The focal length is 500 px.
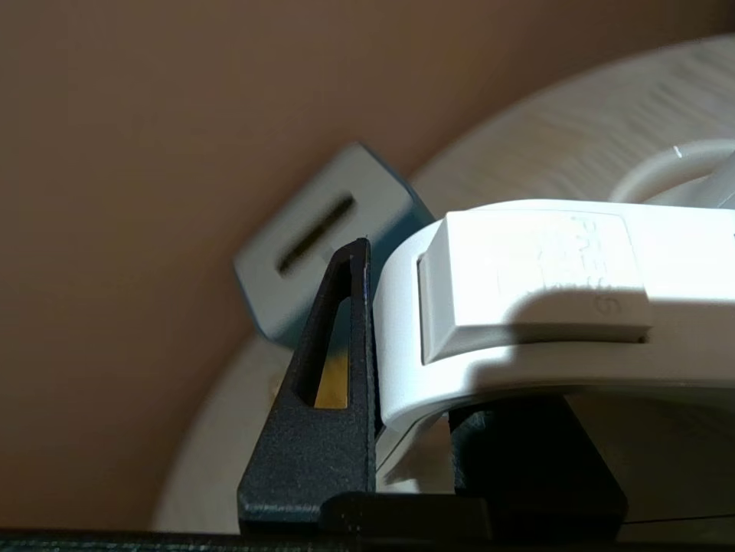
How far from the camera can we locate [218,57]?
37.2cm

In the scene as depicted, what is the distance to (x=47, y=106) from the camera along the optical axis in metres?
0.34

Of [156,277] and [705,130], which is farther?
[156,277]

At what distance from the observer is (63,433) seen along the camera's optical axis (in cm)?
49.3

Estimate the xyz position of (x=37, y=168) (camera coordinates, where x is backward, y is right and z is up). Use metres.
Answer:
(-0.355, -0.238, 0.078)

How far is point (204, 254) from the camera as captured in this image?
457 mm

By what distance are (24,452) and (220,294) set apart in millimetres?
251

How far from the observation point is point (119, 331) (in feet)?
1.51

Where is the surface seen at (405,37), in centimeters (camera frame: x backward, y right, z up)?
(-43.4, 3.3, 20.7)

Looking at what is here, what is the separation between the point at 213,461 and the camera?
0.54m

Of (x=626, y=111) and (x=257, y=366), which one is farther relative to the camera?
(x=257, y=366)

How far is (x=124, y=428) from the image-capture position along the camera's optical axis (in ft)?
1.73

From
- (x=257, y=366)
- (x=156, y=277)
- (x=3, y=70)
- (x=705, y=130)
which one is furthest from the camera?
(x=257, y=366)

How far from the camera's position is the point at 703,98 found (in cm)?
38.1

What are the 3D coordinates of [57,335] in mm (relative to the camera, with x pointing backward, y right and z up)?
(-432, -274, -52)

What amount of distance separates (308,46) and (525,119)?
0.23m

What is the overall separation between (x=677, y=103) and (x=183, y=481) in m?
0.61

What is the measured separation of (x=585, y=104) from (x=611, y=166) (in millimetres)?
61

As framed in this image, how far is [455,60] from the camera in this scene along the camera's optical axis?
1.541 ft

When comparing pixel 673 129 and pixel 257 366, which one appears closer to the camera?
pixel 673 129

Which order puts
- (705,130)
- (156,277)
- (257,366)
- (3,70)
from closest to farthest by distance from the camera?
(3,70) → (705,130) → (156,277) → (257,366)

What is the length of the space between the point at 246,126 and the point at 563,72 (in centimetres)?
35.3

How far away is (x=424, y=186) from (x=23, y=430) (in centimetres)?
46.6
